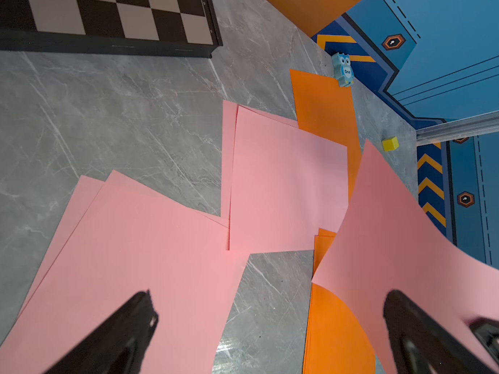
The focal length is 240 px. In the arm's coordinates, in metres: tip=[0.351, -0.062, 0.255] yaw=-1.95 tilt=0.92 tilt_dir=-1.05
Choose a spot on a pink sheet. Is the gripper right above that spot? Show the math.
Pink sheet: pixel (141, 241)
Spot straight below the gripper: (138, 249)
Error right in the picture ≈ 0.002 m
Error up in the picture ≈ 0.007 m
Picture right, in the arm's axes = (cos(yaw), sin(yaw)) = (cos(-1.95), sin(-1.95)) = (-0.370, -0.929)
Picture up, in the arm's axes = (-sin(yaw), cos(yaw)) = (0.929, -0.370)
Move = error right × picture right + error up × picture up = 0.002 × (-0.370, -0.929) + 0.007 × (0.929, -0.370) = (0.006, -0.004) m
Target = tip + move = (0.351, -0.062) + (0.006, -0.004) = (0.357, -0.066) m
Length of the move = √(0.006² + (-0.004)²) = 0.007 m
Lined up (within 0.02 m)? 0.007 < 0.02, so yes
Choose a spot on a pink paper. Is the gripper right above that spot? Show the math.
Pink paper: pixel (288, 166)
Spot straight below the gripper: (138, 249)
Error right in the picture ≈ 0.232 m
Error up in the picture ≈ 0.117 m
Picture right, in the arm's axes = (cos(yaw), sin(yaw)) = (cos(-1.95), sin(-1.95)) = (-0.370, -0.929)
Picture up, in the arm's axes = (-sin(yaw), cos(yaw)) = (0.929, -0.370)
Move = error right × picture right + error up × picture up = 0.232 × (-0.370, -0.929) + 0.117 × (0.929, -0.370) = (0.023, -0.259) m
Target = tip + move = (0.351, -0.062) + (0.023, -0.259) = (0.374, -0.321) m
Length of the move = √(0.023² + (-0.259)²) = 0.260 m
Lined up (within 0.02 m)? 0.260 ≥ 0.02, so no
